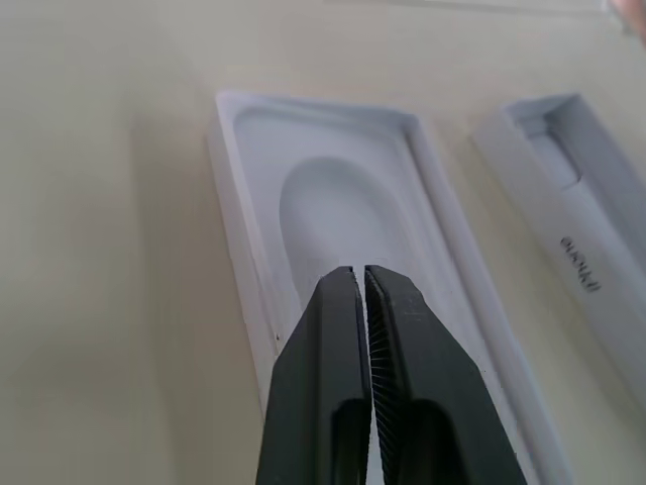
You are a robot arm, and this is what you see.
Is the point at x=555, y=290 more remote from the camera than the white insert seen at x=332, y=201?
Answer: Yes
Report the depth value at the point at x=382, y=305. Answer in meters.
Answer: 0.075 m
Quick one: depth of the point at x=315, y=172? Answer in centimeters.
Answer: 15.1 cm
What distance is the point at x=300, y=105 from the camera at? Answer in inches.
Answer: 5.9 in
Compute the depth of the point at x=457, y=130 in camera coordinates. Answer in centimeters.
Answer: 21.0 cm
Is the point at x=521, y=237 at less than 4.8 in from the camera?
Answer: No
